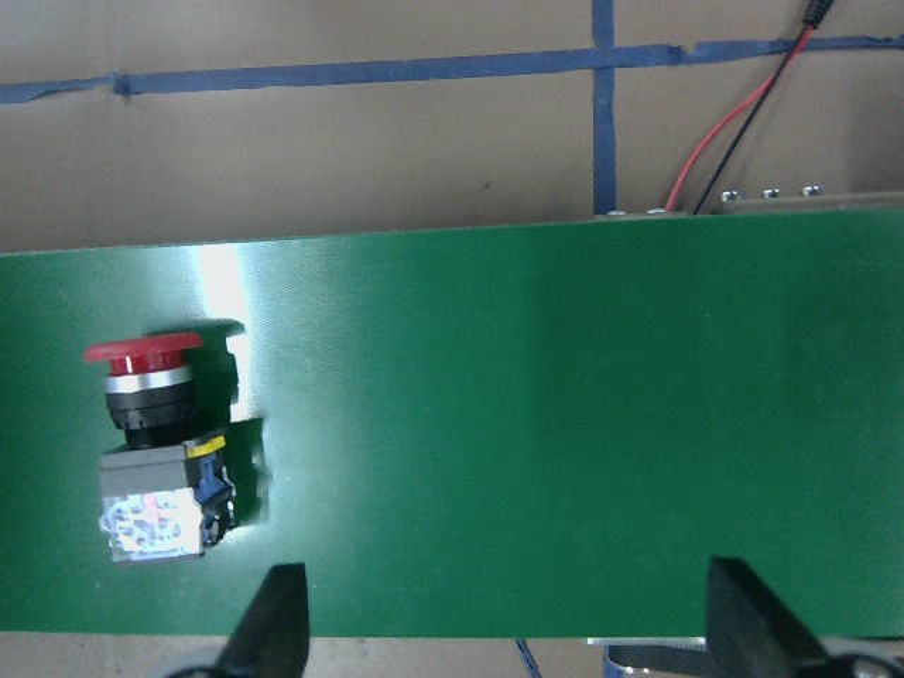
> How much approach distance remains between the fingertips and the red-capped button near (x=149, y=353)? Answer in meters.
0.079 meters in the pointing direction.
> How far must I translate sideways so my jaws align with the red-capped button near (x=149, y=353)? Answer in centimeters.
Estimate: 12.1 centimeters left.
